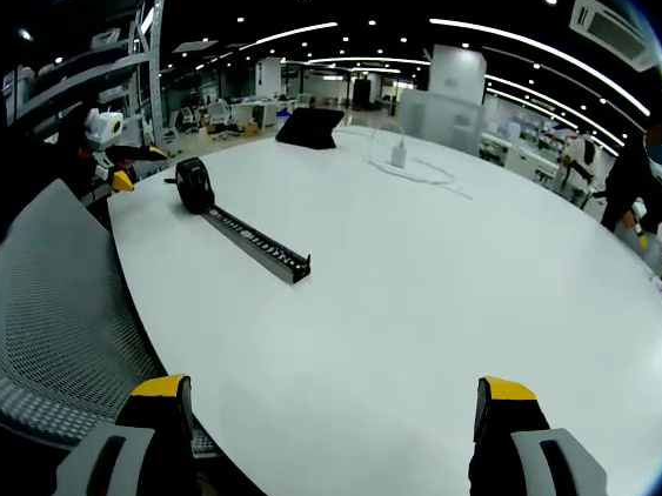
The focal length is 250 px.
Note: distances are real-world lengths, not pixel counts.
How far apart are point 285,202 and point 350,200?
10.7 cm

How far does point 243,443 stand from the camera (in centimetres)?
12.1

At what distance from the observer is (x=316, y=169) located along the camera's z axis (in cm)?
52.5

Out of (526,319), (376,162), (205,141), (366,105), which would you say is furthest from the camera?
(366,105)

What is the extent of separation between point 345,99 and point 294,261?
5.861m

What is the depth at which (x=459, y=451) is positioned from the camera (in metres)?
0.115

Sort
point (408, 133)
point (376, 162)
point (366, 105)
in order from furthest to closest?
1. point (366, 105)
2. point (408, 133)
3. point (376, 162)

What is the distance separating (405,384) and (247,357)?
12.6 centimetres

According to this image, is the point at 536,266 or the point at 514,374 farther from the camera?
the point at 536,266

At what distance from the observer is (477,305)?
0.231 m

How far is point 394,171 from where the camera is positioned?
0.550m

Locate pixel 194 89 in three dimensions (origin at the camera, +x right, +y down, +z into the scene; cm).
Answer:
(-304.5, -357.8, 414.9)

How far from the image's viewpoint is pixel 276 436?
0.129 m

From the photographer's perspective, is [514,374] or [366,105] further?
[366,105]

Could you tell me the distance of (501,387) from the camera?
0.258 feet

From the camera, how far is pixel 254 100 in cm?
435.7

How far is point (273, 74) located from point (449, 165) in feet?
18.747

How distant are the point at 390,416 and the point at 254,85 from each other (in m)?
6.256

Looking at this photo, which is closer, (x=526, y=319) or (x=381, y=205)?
(x=526, y=319)

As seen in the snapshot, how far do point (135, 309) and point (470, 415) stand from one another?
1.085 ft

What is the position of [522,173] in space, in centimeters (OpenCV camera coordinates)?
(205.9, -83.4, 202.2)

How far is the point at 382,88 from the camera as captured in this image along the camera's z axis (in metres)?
4.784

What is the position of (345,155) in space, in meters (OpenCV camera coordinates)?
(0.037, -0.244, 0.626)
